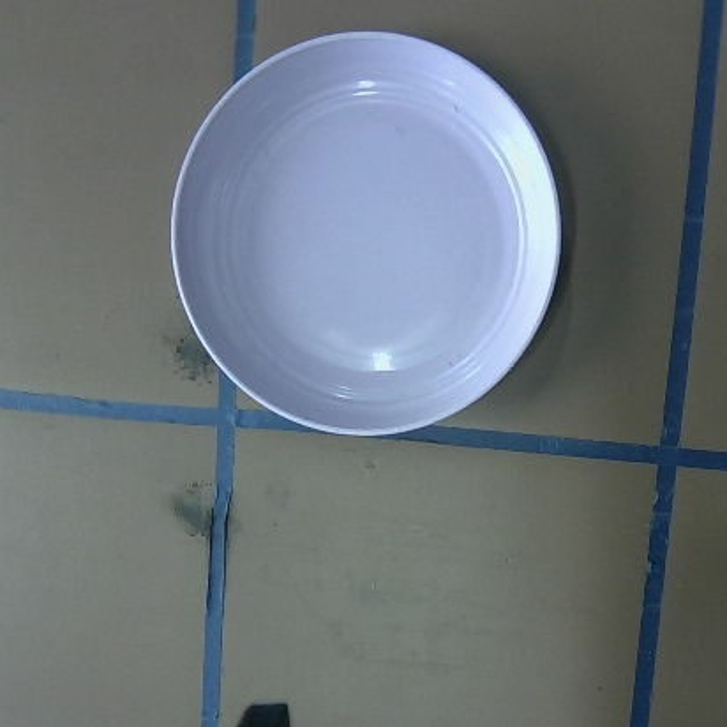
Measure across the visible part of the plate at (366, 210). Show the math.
True size: about 19.6 cm
Edge pixels: (172, 232), (558, 232)
Size in the image = 558 - 172 = 386 px
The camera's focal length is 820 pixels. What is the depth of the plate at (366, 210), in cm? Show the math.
Distance = focal length * true size / size in the image = 820 * 19.6 / 386 = 41.6 cm
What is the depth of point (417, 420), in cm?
41.3
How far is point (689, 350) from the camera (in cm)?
41.8
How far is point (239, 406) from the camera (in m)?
0.446
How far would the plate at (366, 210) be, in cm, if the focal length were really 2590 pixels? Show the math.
Distance = focal length * true size / size in the image = 2590 * 19.6 / 386 = 131.5 cm
